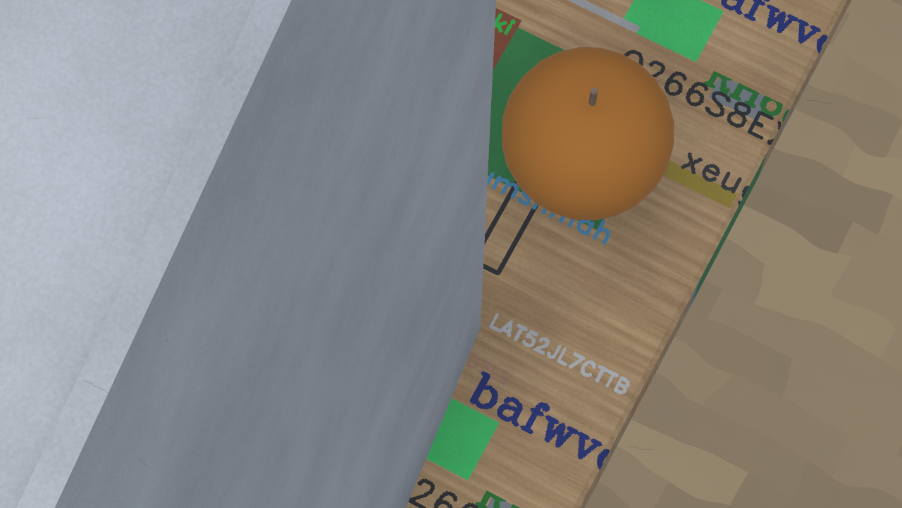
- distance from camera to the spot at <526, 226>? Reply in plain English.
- Approximately 85.4 cm.
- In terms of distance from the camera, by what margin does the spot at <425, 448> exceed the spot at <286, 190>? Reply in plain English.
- By about 38.9 cm.
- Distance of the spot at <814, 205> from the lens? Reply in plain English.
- 155.5 cm from the camera.
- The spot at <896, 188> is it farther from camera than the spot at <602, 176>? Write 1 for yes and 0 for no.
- 1
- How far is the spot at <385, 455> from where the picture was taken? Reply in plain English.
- Depth: 70.8 cm.
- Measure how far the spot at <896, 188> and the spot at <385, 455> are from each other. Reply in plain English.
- Close to 91.5 cm.
